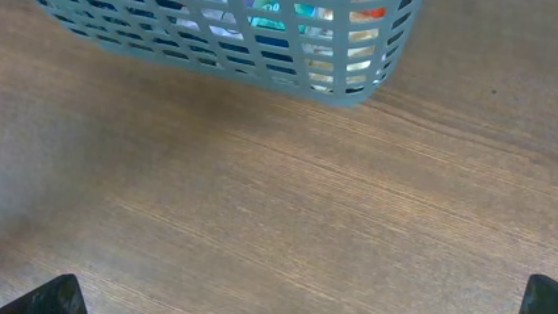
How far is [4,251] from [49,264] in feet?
0.158

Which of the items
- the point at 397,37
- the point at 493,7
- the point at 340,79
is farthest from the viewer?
the point at 493,7

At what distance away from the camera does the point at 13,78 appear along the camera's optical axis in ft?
1.583

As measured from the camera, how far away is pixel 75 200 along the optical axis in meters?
0.421

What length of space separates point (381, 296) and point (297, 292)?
2.77 inches

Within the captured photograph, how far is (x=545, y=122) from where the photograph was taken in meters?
0.386

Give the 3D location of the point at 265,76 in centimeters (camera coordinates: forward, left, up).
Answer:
(39.9, 1.2, 7.5)

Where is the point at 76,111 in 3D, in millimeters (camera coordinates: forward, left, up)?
(457, 211, 49)

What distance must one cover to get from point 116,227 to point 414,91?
314mm

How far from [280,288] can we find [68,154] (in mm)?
251

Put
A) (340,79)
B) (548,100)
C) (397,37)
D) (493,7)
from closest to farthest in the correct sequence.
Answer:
(397,37) < (340,79) < (548,100) < (493,7)

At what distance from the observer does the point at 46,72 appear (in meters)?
0.479

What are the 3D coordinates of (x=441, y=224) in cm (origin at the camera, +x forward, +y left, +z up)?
(36.8, -14.3, -5.9)

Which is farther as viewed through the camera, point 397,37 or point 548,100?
point 548,100

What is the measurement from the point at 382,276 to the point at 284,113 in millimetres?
179

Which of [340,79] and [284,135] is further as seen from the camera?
[284,135]

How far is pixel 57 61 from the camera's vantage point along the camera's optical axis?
0.484 m

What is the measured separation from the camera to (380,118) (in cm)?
41.0

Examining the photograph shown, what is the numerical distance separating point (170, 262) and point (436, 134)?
27.1 centimetres

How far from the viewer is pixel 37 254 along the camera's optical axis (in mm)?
407

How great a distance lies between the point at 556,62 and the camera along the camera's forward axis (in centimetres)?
40.7

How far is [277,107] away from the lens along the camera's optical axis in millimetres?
428

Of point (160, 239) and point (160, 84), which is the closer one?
point (160, 239)
